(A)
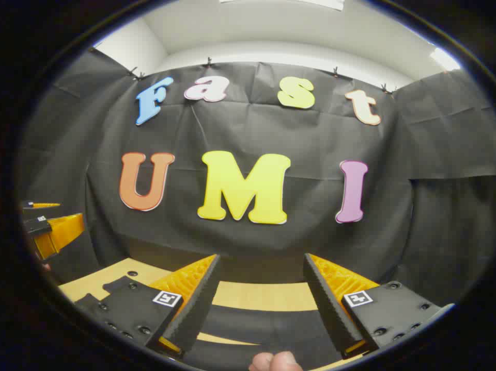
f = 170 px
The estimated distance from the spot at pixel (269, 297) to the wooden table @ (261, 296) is 3.4 centimeters.
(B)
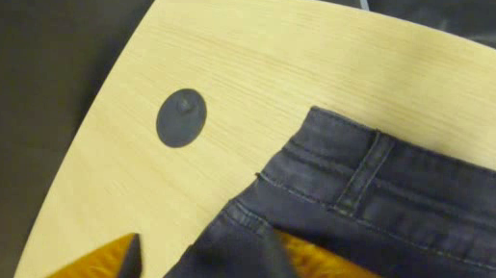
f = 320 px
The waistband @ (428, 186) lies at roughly 14.6 centimeters from the camera.
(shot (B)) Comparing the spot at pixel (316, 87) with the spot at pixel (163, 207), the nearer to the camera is the spot at pixel (316, 87).
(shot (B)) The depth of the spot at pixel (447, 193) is 13.9 centimeters.
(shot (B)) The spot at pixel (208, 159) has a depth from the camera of 24.0 centimeters.
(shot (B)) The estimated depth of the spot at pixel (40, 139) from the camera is 30.4 centimeters.
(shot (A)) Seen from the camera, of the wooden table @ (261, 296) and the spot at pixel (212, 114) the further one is the spot at pixel (212, 114).
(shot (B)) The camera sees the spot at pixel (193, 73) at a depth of 27.5 centimeters.
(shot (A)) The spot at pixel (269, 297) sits 53.6 centimeters from the camera.
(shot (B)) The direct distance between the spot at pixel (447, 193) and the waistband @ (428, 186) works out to 1.3 centimeters.
